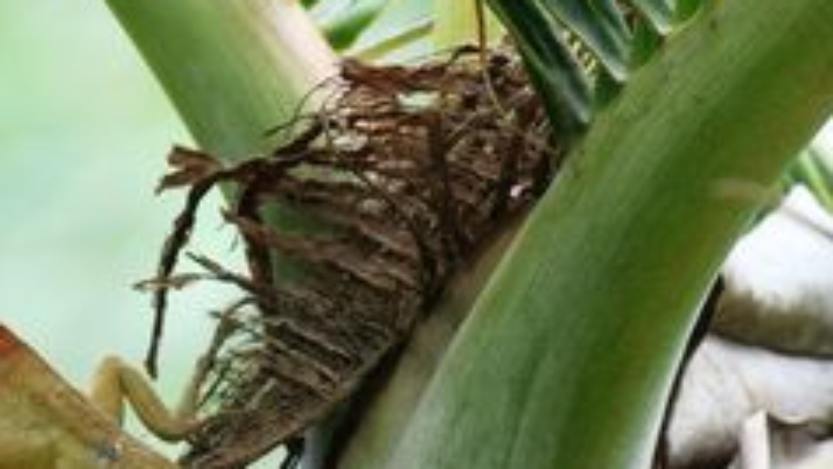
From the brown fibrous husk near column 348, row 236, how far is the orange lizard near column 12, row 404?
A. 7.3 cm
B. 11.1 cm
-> B
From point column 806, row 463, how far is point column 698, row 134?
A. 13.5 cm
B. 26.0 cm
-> A
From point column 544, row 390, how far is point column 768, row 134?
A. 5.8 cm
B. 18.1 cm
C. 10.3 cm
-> A
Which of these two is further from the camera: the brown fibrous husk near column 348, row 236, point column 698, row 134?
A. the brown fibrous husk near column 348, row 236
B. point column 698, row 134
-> A
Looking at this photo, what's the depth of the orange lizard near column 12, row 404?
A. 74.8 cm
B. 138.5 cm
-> A
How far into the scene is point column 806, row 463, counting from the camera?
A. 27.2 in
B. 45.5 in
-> A
